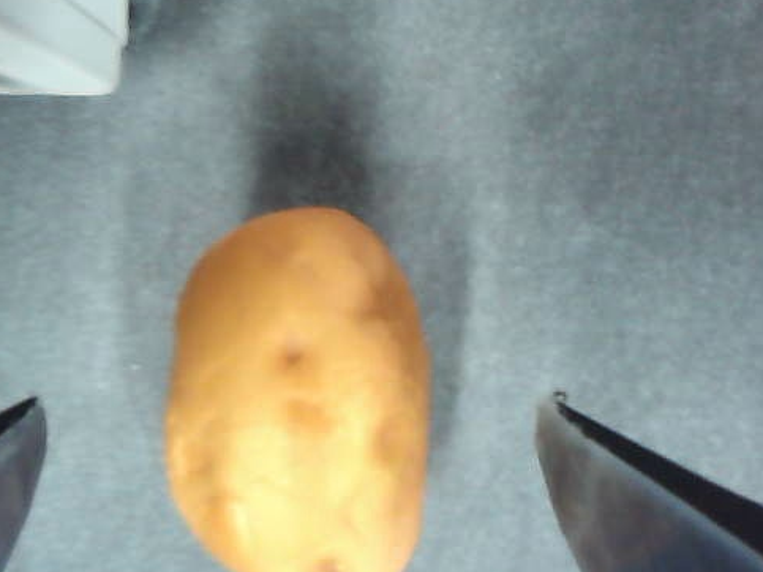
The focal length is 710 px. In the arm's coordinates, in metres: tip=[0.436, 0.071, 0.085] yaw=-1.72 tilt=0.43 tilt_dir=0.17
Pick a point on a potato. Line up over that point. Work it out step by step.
Potato: at (302, 400)
Spot straight below the gripper: (308, 405)
Gap right in the image ≈ -0.001 m
Gap up in the image ≈ 0.001 m
Image right, in the arm's axes = (cos(yaw), sin(yaw)) = (cos(-1.72), sin(-1.72)) = (-0.149, -0.989)
Image up, in the arm's axes = (-sin(yaw), cos(yaw)) = (0.989, -0.149)
Move = gap right * image right + gap up * image up = -0.001 * (-0.149, -0.989) + 0.001 * (0.989, -0.149) = (0.001, 0.001) m
New position = tip + move = (0.436, 0.071) + (0.001, 0.001) = (0.437, 0.072) m
Distance to move = sqrt(0.001^2 + 0.001^2) = 0.001 m
Already lined up (within 0.02 m)? 0.001 < 0.02, so yes
